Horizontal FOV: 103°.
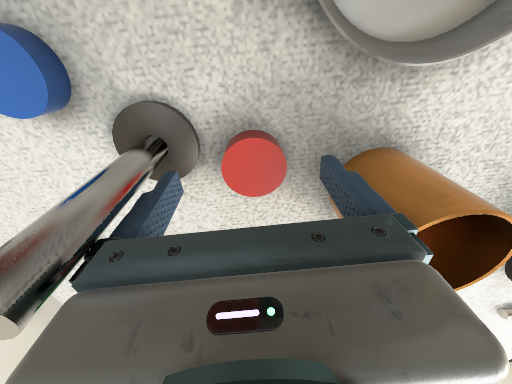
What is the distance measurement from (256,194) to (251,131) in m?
0.06

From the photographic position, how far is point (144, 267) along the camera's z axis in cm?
6.7

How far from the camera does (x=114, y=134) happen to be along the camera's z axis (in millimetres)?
168

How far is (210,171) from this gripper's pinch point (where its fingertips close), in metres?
0.05

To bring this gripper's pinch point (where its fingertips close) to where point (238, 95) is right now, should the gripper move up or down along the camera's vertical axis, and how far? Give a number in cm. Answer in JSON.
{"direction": "up", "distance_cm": 6.3}

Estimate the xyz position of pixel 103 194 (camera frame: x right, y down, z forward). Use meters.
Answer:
(-0.074, 0.001, 0.100)

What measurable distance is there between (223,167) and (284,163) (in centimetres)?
5.2

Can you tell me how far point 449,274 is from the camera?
16.1 centimetres

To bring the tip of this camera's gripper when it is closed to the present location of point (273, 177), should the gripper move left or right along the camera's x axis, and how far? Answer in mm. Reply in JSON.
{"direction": "right", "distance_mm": 20}

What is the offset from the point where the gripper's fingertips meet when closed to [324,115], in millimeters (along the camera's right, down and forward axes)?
(63, -51, 11)

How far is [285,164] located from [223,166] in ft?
0.17

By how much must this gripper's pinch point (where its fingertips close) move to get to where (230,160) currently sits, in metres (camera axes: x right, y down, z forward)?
(-0.016, -0.012, 0.007)

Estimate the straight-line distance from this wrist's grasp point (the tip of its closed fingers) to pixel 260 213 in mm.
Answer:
77

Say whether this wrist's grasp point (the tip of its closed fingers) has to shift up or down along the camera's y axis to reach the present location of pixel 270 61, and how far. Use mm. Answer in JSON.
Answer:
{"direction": "up", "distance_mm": 82}

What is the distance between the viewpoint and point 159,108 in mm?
158

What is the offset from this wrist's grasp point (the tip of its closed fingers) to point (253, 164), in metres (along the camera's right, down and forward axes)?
(0.003, -0.009, 0.009)

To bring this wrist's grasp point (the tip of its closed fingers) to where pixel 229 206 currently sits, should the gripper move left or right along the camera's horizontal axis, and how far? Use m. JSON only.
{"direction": "left", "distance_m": 0.024}

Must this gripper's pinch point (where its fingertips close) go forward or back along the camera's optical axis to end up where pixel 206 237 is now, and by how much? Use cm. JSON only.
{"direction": "back", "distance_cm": 8.7}

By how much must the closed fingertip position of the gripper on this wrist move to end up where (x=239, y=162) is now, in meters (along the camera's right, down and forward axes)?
(-0.009, -0.010, 0.008)

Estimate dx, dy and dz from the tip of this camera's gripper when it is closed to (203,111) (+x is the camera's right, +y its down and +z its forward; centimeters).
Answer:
(-3.8, -5.2, 0.6)
